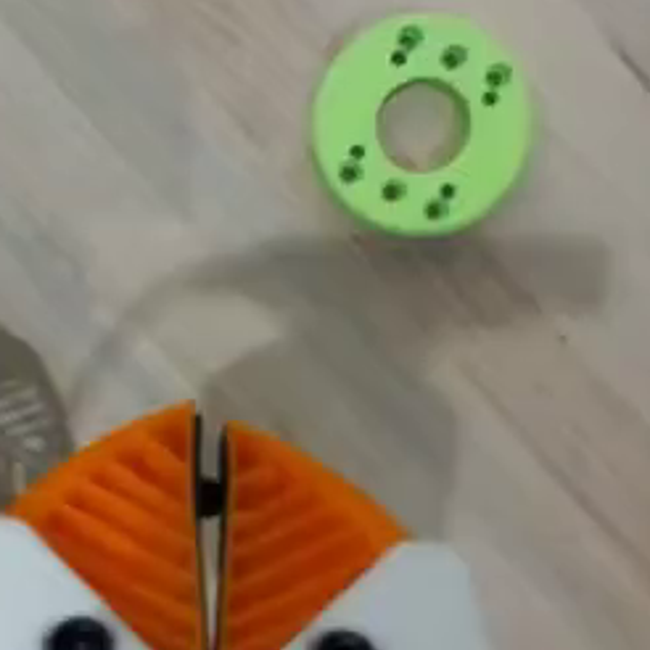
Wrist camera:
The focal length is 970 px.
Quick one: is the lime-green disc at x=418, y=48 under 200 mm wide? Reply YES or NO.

YES

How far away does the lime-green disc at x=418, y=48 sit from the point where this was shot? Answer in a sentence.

The depth is 384 mm.

